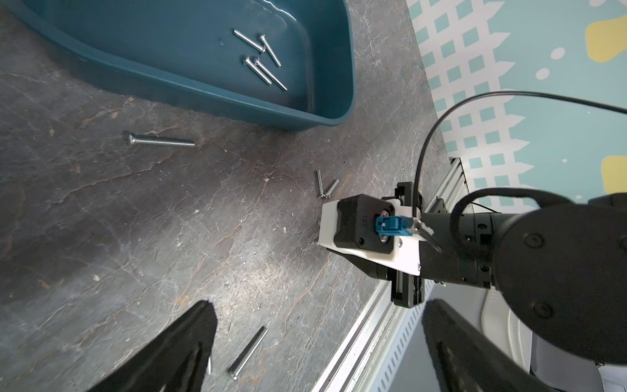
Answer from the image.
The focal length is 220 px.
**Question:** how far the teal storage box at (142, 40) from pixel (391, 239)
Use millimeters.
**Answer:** 230 millimeters

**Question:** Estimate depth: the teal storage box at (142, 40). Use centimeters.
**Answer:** 16.7 centimeters

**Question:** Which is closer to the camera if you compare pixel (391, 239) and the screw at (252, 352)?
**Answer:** Pixel (391, 239)

